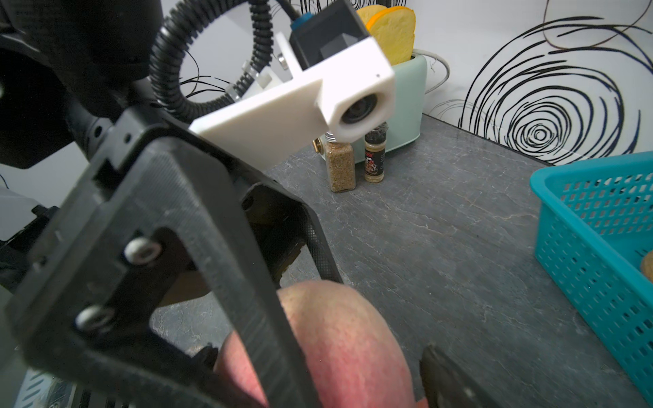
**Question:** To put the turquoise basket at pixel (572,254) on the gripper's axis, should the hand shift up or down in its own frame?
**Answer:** down

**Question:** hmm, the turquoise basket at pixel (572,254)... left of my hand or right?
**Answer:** right

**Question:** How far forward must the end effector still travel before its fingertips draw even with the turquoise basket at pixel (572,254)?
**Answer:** about 12.6 centimetres

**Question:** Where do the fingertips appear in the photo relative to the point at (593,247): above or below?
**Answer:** below

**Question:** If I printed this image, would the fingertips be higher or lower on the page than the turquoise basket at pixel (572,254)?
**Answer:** lower

